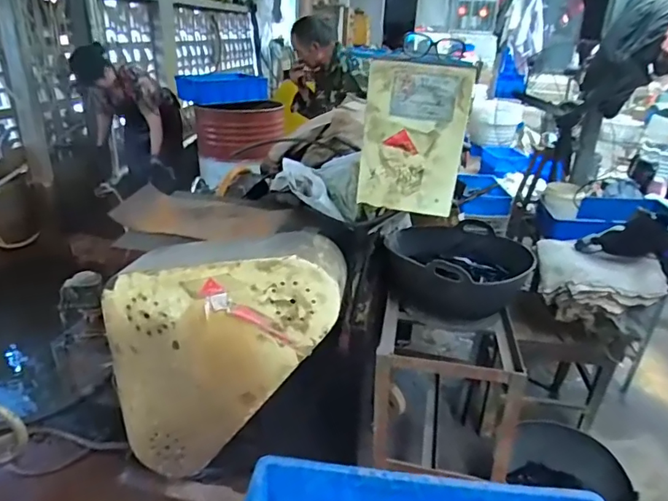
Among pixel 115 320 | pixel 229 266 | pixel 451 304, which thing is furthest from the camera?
pixel 451 304

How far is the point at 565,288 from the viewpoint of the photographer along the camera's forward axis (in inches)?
61.32

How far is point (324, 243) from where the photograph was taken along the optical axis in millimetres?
1163

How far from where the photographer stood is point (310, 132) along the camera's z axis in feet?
5.499

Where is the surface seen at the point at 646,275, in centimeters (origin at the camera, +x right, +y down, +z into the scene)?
(105.6, 8.4, 163.0)

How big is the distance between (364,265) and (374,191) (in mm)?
291

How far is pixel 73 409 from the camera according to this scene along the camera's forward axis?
1.814m

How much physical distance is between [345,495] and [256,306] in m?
0.507

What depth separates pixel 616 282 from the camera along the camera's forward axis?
5.132ft

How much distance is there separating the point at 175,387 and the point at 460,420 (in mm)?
1180

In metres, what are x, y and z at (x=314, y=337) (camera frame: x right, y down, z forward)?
(-0.046, 0.209, 1.166)

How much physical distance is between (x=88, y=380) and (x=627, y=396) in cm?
226.4

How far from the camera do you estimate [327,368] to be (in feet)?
4.221

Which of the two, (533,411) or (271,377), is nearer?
(271,377)

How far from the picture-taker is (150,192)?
1.504m

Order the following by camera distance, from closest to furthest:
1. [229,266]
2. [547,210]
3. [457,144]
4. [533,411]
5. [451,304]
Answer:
[457,144] → [229,266] → [451,304] → [533,411] → [547,210]

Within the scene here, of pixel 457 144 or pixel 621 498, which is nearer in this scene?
pixel 457 144

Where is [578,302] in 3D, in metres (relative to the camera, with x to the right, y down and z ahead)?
(0.786, 0.169, 1.555)

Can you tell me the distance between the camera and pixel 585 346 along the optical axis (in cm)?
172.1

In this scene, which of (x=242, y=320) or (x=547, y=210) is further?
(x=547, y=210)

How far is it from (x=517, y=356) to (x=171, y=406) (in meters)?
0.961

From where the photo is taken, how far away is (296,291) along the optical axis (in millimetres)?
1120

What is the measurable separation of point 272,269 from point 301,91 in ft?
5.579
